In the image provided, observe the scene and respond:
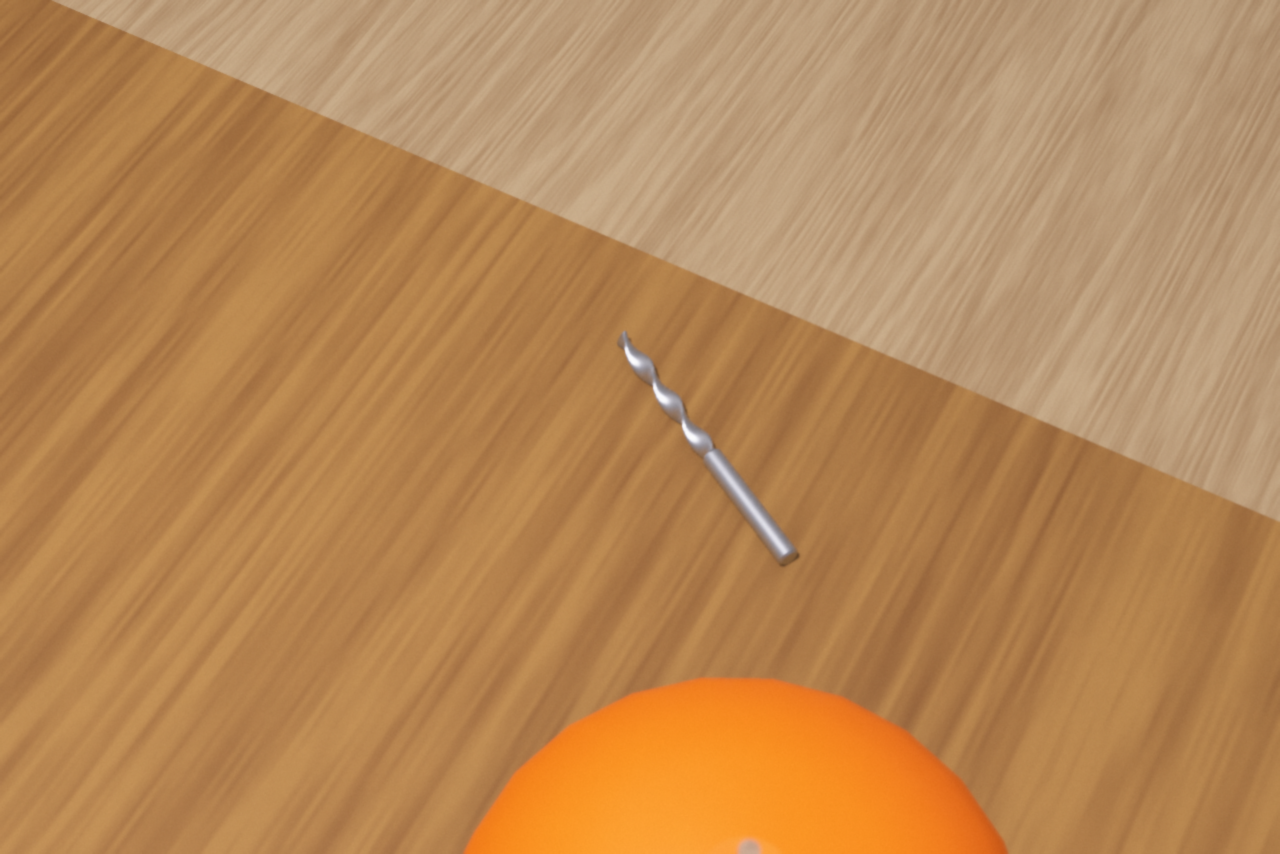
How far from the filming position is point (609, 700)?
30.3cm

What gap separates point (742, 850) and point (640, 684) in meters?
0.10

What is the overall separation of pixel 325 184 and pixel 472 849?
0.16 meters

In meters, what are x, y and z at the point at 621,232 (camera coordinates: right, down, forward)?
(-0.003, -0.036, 0.355)

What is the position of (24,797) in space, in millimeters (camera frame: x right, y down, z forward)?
(-95, 57, 295)

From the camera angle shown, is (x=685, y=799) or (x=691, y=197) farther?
(x=691, y=197)

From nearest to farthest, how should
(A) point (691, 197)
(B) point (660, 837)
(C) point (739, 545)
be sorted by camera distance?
(B) point (660, 837) < (C) point (739, 545) < (A) point (691, 197)

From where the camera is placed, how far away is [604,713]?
0.797 ft

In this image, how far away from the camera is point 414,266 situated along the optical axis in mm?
351

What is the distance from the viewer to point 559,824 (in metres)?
0.22

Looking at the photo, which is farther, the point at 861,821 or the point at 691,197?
the point at 691,197

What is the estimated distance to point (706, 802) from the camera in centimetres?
22.0

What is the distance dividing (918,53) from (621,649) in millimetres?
143

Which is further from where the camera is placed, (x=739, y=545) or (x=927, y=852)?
(x=739, y=545)

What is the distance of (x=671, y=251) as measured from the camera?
13.88 inches

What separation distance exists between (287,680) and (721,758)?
10.4 centimetres

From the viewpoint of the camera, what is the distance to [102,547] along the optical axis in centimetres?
31.9

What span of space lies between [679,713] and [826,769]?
2.0 centimetres

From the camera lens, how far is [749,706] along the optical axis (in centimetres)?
23.3

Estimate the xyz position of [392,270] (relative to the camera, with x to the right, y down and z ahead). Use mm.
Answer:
(-45, -29, 350)

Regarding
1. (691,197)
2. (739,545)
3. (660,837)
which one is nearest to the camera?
(660,837)

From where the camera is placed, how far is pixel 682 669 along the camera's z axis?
30.6 centimetres

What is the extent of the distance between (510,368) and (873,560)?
7.3cm
